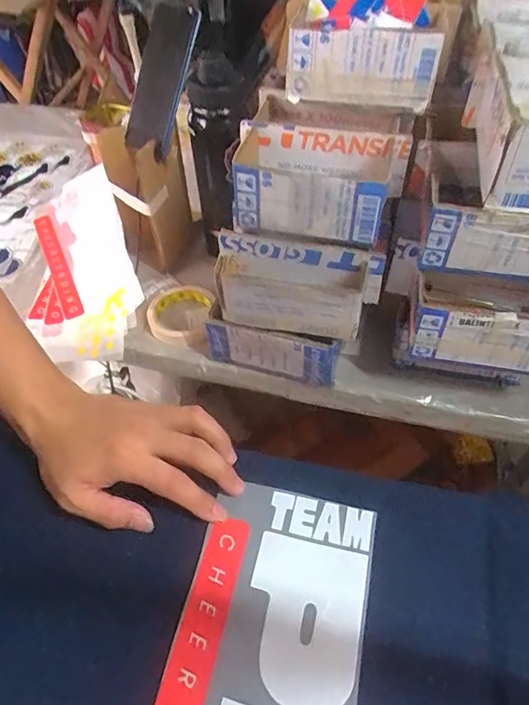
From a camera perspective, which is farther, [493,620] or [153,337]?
[153,337]

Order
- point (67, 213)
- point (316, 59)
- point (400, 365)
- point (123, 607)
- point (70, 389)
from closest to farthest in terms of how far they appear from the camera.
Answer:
1. point (123, 607)
2. point (70, 389)
3. point (316, 59)
4. point (400, 365)
5. point (67, 213)

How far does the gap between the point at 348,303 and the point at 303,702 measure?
331 mm

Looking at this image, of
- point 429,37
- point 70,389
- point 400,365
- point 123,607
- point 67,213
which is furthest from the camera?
point 67,213

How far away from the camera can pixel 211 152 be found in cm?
63.5

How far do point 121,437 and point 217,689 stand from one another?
0.172m

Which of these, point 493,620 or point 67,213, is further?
point 67,213

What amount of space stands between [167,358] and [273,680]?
41.8 cm

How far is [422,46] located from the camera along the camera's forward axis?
452mm

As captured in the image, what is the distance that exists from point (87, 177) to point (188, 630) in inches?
31.30

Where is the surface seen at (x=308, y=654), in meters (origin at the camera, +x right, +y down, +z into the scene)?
(0.028, 0.190, 0.306)

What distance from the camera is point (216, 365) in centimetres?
62.6

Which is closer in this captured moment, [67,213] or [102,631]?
[102,631]

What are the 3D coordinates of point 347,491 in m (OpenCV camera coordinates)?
(0.063, 0.106, 0.370)

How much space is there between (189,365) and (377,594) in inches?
15.13

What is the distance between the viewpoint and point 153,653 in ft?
1.095

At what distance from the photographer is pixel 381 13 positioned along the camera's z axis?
498 millimetres

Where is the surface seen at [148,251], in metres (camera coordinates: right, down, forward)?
(-0.170, -0.147, 0.709)

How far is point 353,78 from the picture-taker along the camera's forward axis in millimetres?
499

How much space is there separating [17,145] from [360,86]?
0.799m

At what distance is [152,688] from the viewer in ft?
1.059

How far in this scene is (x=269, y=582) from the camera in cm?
33.2

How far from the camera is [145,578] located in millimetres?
357
